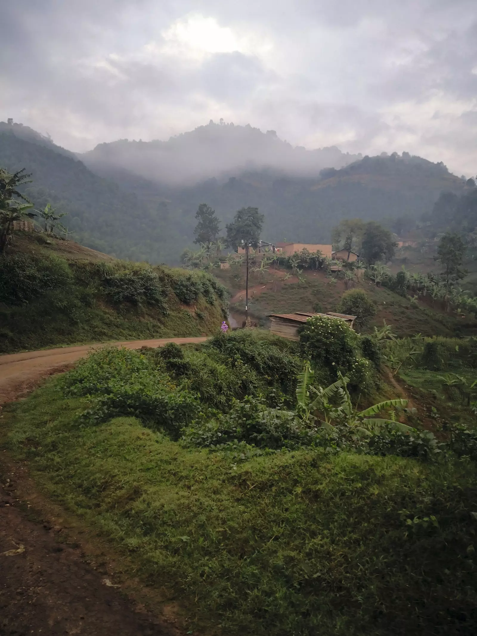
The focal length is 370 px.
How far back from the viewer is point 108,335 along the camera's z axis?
682 inches

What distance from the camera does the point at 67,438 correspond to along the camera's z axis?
6840 mm

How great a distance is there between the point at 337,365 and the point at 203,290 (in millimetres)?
11826

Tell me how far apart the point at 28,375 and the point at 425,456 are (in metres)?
9.83

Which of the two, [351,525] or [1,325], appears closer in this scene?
[351,525]

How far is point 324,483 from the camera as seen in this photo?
506 cm

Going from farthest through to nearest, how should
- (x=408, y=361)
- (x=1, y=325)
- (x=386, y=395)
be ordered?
(x=408, y=361) > (x=386, y=395) > (x=1, y=325)

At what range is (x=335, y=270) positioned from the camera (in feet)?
197

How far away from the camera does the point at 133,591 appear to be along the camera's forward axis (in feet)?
13.5

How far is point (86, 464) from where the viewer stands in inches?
241

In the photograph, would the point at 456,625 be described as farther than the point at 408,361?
No

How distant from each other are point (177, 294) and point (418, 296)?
146ft

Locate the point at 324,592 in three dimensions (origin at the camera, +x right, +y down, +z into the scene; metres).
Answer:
(0.93, 2.96, 4.00)

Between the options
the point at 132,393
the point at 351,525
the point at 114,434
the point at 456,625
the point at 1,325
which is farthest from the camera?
the point at 1,325

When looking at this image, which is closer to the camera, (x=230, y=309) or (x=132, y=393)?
(x=132, y=393)

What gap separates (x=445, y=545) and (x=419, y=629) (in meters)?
0.83

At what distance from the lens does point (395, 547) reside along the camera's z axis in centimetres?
417

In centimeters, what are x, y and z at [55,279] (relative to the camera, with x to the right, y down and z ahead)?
(-867, -184, 1755)

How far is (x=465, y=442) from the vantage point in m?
5.07

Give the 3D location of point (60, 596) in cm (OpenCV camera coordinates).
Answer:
(-188, 294, 390)

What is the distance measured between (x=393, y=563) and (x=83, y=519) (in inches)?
156

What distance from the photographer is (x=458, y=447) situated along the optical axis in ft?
16.8

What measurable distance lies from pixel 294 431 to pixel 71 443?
4.06 meters
